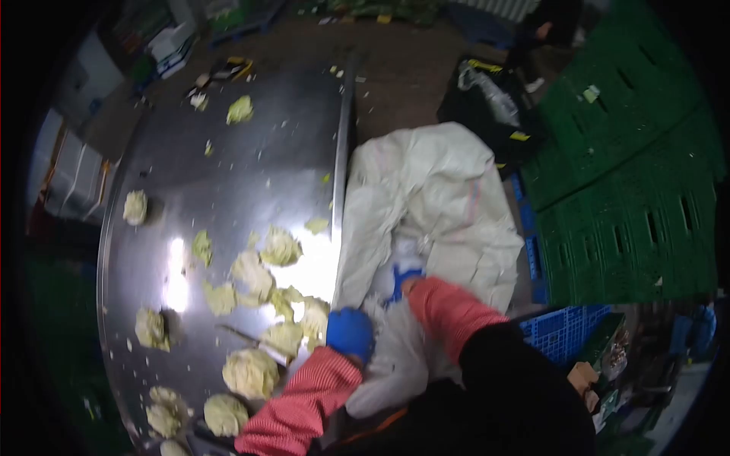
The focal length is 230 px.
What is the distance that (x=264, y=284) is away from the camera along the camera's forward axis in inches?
18.09

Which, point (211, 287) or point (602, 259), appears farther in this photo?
point (602, 259)

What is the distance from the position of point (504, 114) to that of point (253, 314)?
1.314 metres

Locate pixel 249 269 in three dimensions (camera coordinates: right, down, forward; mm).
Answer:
(-293, 73, 461)

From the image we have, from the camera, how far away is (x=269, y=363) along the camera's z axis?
0.375 meters

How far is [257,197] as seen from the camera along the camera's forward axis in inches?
20.04

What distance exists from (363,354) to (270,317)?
9.45 inches

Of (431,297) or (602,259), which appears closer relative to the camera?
(431,297)

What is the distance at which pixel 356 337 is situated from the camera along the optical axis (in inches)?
14.48

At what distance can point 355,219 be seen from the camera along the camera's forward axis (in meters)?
0.459

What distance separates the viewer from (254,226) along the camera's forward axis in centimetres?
49.1

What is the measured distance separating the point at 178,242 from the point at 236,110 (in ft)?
1.470

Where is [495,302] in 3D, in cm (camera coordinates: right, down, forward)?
(26.5, 15.0, 47.2)

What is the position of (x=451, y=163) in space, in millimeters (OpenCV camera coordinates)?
(146, -149, 441)

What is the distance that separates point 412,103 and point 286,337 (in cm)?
168.8

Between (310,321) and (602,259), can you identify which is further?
(602,259)

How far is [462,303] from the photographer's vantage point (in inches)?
14.70

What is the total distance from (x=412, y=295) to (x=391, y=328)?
0.285ft

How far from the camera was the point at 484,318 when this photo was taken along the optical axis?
1.053 feet

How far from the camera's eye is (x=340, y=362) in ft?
0.990

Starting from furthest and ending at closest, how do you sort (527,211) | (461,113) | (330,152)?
(527,211) > (461,113) > (330,152)

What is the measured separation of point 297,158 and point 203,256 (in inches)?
13.77

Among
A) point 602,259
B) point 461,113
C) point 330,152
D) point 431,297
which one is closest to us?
point 431,297
